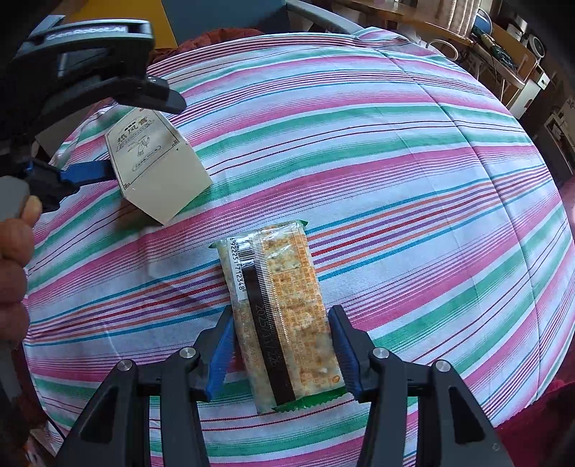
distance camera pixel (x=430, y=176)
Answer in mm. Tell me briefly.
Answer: Maybe 145 mm.
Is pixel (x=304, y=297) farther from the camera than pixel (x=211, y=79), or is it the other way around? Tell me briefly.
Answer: Pixel (x=211, y=79) lies farther out.
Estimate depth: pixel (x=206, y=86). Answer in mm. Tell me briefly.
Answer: Depth: 196 mm.
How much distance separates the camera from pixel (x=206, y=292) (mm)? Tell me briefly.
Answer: Around 135 mm.
